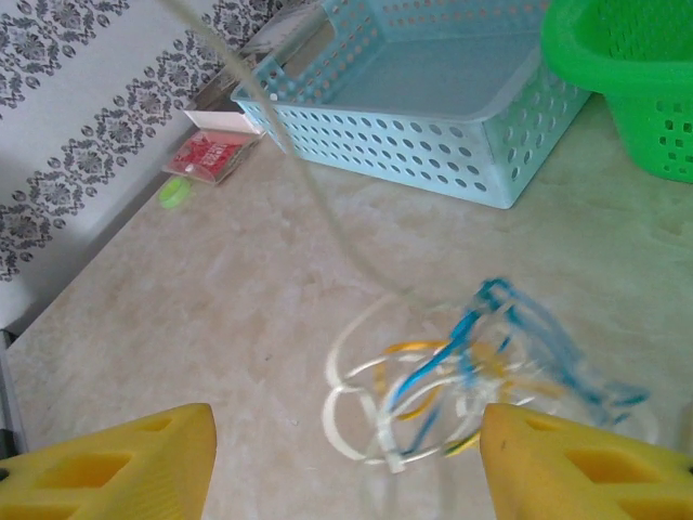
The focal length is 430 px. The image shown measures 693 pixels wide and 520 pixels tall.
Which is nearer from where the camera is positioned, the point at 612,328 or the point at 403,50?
the point at 612,328

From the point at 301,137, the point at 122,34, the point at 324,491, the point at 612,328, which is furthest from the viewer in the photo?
the point at 122,34

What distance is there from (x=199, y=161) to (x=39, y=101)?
20.8 cm

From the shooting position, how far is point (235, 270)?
386mm

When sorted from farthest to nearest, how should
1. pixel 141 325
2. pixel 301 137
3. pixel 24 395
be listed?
pixel 24 395, pixel 141 325, pixel 301 137

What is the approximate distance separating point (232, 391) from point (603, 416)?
228 mm

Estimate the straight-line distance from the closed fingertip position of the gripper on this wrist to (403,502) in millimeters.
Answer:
141

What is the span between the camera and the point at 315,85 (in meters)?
0.458

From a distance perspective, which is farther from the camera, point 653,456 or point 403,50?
point 403,50

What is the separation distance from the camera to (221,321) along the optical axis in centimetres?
35.4

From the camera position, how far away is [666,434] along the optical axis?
0.173 m

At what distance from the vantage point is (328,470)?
0.233m

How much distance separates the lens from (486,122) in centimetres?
22.0

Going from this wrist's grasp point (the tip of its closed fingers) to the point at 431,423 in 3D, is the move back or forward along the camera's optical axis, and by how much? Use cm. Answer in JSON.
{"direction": "forward", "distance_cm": 12.8}

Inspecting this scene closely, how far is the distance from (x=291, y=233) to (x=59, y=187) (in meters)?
0.395

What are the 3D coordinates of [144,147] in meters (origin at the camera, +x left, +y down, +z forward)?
(0.298, -0.172, 0.623)

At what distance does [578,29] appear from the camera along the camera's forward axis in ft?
0.684

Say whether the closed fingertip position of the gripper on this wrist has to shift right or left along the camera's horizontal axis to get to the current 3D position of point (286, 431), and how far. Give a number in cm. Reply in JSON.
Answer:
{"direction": "left", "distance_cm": 3.8}

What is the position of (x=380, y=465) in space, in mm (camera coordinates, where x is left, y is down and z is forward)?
(-18, 105, 221)

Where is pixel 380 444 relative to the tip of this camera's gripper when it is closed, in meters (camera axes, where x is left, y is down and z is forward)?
(-0.018, 0.061, 0.135)

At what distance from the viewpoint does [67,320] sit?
492mm

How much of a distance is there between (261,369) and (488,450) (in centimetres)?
23.2

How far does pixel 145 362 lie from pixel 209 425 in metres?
0.322

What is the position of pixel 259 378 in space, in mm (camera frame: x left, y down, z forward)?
(61, 79, 296)

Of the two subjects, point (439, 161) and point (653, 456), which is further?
point (439, 161)

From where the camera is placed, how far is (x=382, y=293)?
0.288 meters

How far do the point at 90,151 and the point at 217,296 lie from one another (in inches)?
14.24
